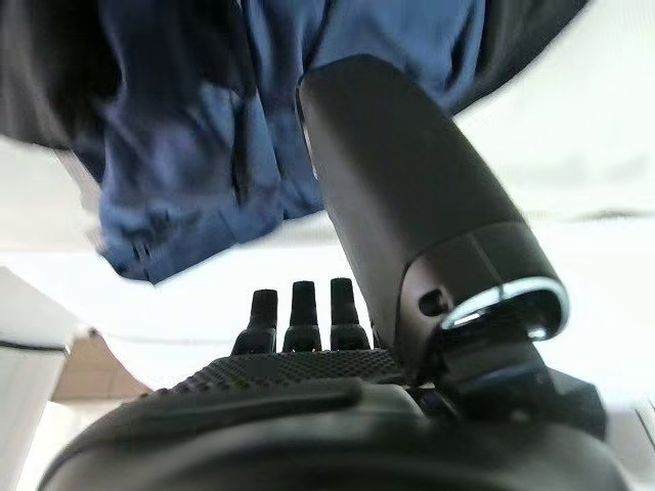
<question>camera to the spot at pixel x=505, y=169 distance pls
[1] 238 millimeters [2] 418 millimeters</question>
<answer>[1] 238 millimeters</answer>
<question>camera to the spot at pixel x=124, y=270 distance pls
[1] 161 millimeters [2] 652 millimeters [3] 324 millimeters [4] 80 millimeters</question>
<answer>[3] 324 millimeters</answer>
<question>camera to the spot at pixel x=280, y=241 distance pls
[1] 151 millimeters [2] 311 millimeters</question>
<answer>[2] 311 millimeters</answer>
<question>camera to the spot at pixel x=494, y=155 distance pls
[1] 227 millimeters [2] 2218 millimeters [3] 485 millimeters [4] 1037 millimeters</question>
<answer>[1] 227 millimeters</answer>
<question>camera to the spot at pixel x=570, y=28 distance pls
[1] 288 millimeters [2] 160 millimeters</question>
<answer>[2] 160 millimeters</answer>
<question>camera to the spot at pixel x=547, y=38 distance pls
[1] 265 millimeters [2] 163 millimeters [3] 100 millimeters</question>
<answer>[2] 163 millimeters</answer>
